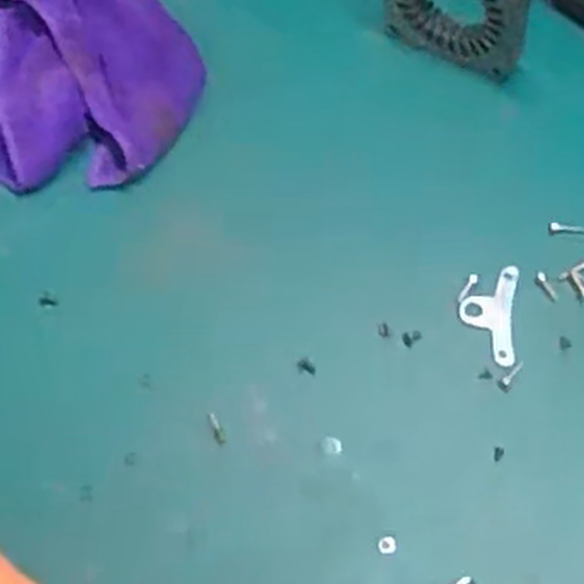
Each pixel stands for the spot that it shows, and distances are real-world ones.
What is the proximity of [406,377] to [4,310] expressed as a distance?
0.754ft

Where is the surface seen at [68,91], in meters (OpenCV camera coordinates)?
(-0.140, -0.126, 0.610)

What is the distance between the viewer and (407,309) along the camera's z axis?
0.545 m

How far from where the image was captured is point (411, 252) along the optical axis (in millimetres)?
563

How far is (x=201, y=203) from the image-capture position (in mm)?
597

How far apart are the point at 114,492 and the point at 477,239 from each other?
244mm

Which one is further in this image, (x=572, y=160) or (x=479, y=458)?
(x=572, y=160)

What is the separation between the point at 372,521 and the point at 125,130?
281mm

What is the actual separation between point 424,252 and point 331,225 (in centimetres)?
5.8

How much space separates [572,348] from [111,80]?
0.322 m

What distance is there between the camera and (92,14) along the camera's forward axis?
2.045ft

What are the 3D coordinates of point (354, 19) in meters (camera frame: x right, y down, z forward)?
(0.043, -0.188, 0.662)

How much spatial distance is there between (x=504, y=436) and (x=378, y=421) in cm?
6.5

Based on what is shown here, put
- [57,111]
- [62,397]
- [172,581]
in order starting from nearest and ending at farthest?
[172,581], [62,397], [57,111]

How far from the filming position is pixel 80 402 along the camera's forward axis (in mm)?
538

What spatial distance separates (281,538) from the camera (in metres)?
0.499

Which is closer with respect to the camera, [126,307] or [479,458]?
[479,458]

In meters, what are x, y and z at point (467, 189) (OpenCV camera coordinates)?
(0.105, -0.062, 0.584)

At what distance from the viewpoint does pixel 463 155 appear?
597 mm

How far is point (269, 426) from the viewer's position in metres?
0.527

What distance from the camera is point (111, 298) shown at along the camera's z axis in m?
0.567

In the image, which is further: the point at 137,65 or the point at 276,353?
the point at 137,65

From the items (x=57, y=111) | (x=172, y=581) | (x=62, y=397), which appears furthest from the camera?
(x=57, y=111)
